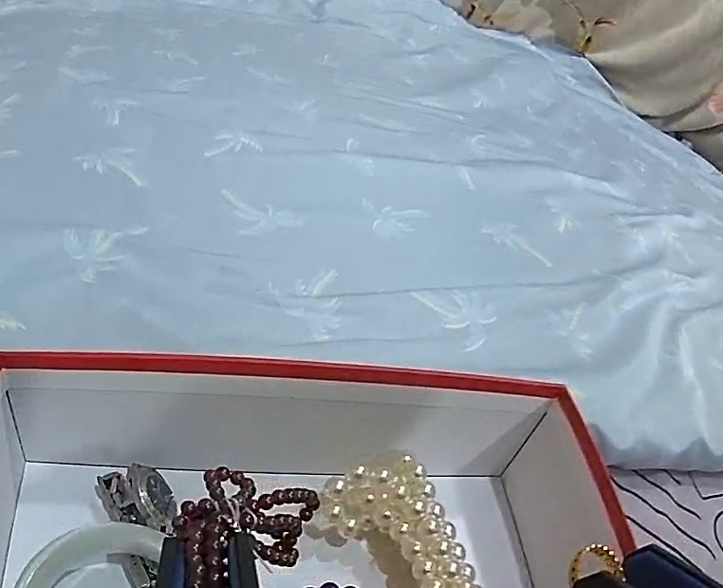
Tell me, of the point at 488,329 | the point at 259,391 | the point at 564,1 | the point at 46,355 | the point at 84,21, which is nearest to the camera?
the point at 46,355

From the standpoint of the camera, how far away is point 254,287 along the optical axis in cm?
27.8

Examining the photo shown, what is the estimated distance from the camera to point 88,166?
323mm

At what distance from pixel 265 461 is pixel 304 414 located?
0.03 m

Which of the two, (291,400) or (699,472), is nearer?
(291,400)

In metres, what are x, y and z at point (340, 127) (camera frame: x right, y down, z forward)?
(-0.012, -0.135, 0.463)

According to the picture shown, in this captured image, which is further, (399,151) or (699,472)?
(399,151)

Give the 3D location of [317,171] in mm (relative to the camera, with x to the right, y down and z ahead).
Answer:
(-27, -82, 388)

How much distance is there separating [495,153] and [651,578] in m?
0.45

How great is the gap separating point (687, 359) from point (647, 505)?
0.406ft

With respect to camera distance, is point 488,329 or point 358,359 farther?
point 488,329

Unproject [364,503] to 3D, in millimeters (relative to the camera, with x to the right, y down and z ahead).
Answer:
(3, 79, 215)

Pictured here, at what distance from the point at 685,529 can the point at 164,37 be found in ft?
2.07

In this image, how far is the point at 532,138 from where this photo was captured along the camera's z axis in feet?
2.01

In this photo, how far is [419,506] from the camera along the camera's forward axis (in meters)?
0.21

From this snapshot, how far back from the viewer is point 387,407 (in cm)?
22.5

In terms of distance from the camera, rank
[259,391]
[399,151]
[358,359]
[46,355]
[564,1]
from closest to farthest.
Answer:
[46,355], [259,391], [358,359], [399,151], [564,1]

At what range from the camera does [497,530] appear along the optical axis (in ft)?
0.82

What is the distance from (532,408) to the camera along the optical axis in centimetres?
24.5

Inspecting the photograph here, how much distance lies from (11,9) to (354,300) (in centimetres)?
64.0

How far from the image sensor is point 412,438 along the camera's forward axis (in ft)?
0.79

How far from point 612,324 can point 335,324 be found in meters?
0.19

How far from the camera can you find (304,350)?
25.5 cm
